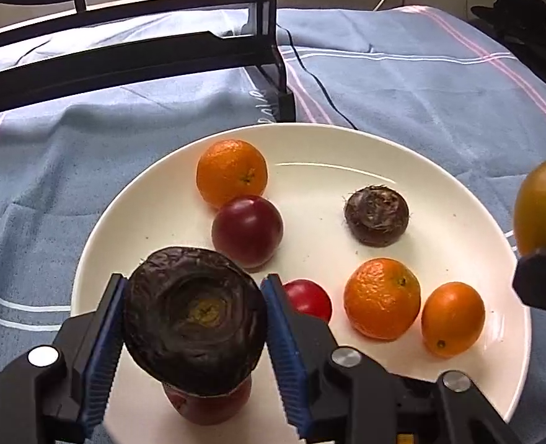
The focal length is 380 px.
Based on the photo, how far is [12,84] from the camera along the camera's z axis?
0.284 metres

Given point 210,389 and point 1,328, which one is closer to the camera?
point 210,389

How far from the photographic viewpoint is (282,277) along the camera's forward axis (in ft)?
0.730

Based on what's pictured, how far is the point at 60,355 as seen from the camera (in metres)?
0.071

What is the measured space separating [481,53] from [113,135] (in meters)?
0.545

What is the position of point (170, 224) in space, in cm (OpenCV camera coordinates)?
(-6.4, 0.2, 23.3)

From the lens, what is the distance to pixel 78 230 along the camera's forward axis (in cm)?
23.9

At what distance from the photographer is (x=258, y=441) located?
0.520ft

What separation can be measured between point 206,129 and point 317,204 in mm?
133

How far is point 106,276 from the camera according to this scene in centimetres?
18.8

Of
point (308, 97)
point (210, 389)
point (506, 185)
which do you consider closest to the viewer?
point (210, 389)

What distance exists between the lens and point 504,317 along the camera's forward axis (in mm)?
190

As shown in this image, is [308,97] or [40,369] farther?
[308,97]

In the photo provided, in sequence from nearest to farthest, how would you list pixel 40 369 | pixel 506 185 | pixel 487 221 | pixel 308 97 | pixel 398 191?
pixel 40 369
pixel 487 221
pixel 398 191
pixel 506 185
pixel 308 97

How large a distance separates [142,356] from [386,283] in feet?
0.419

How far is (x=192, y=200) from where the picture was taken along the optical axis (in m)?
0.245

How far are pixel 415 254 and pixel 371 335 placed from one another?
7.6 cm

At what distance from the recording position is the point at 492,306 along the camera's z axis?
0.659ft

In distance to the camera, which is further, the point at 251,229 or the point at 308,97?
the point at 308,97

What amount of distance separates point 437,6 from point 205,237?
121.6cm

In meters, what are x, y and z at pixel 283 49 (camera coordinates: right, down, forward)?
(0.020, -0.214, 0.446)

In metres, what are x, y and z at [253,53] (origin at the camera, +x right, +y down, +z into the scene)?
(-0.014, -0.166, 0.351)

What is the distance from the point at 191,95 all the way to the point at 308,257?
227 millimetres
